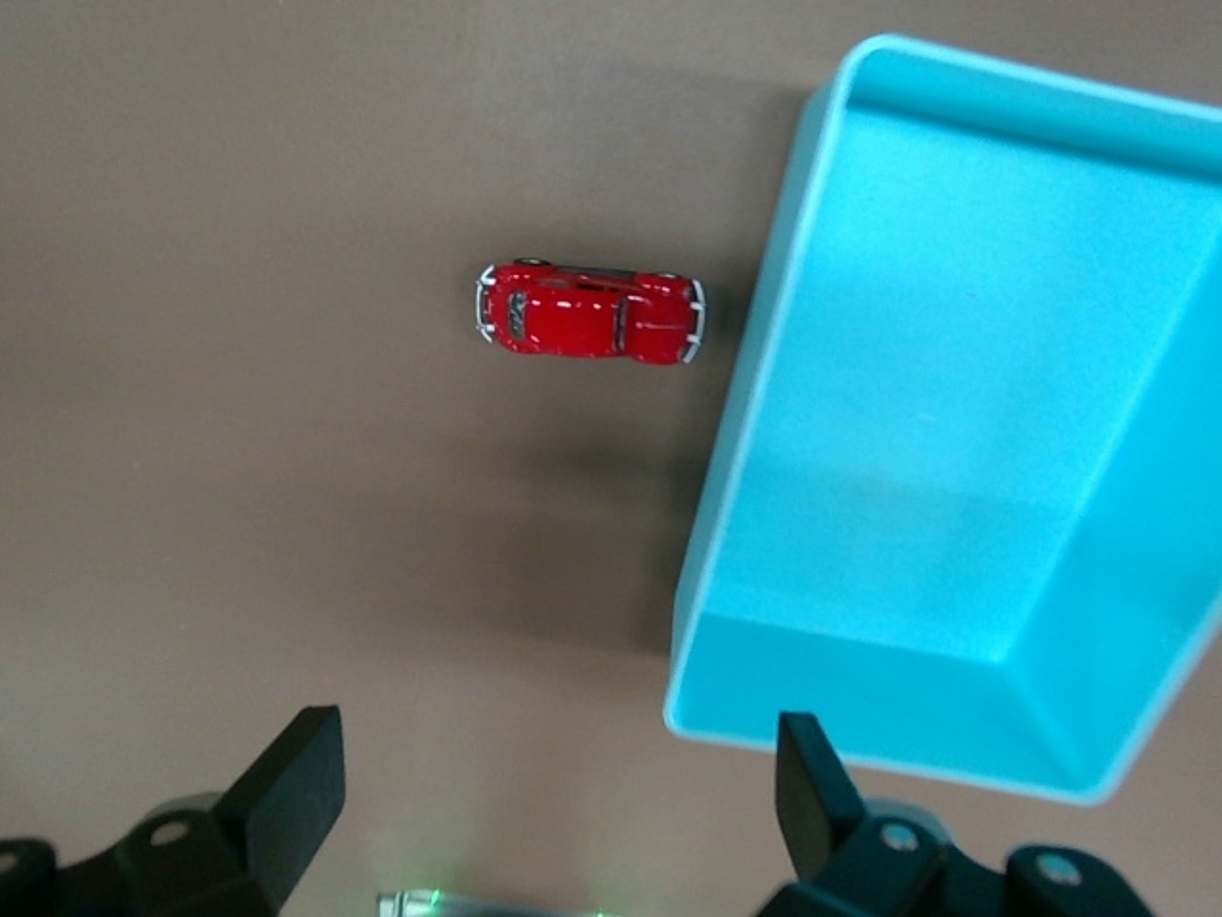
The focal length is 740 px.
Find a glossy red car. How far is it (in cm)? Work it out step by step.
Position in the image: (537, 306)
Edges: (475, 301), (704, 322)
Apparent span = √((704 - 475)² + (322 - 301)²) = 230 px
Actual span ≈ 11.5 cm
Distance from the camera = focal length × actual span / apparent span = 740 × 11.5 / 230 = 37.0 cm
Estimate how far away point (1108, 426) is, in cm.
41.0
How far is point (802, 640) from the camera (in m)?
0.46
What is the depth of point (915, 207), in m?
0.36
